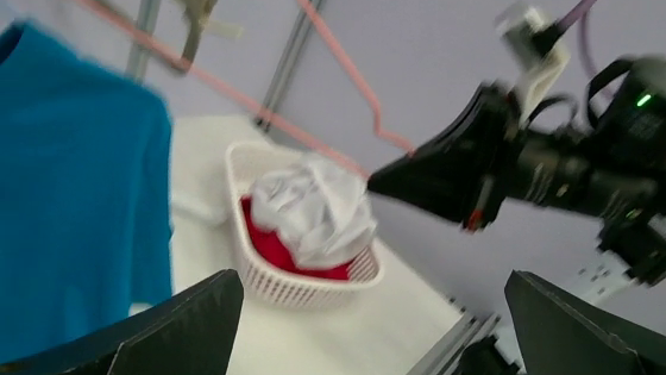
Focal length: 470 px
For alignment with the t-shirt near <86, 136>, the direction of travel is left.
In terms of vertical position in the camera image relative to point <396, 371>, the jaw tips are further up.
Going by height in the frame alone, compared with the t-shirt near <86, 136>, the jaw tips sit lower.
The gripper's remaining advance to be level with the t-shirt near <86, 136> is 0.199 m.
